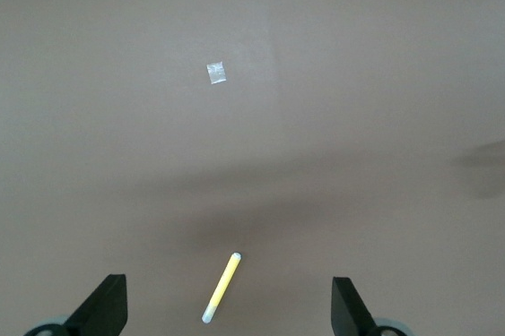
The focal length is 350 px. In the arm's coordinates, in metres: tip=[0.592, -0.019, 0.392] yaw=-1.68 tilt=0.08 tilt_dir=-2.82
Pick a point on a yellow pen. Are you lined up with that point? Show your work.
Yellow pen: pixel (222, 286)
Spot straight below the gripper: (237, 151)
Offset right in the image ≈ -0.033 m
Offset up in the image ≈ -0.225 m
Image right, in the arm's axes = (cos(yaw), sin(yaw)) = (cos(-1.68), sin(-1.68)) = (-0.109, -0.994)
Image up, in the arm's axes = (-sin(yaw), cos(yaw)) = (0.994, -0.109)
Move = offset right * image right + offset up * image up = -0.033 * (-0.109, -0.994) + (-0.225) * (0.994, -0.109) = (-0.220, 0.057) m
Goal = tip + move = (0.592, -0.019) + (-0.220, 0.057) = (0.372, 0.038) m
Length of the move = sqrt((-0.220)^2 + 0.057^2) = 0.227 m
Lined up (within 0.02 m)? 0.227 >= 0.02, so no
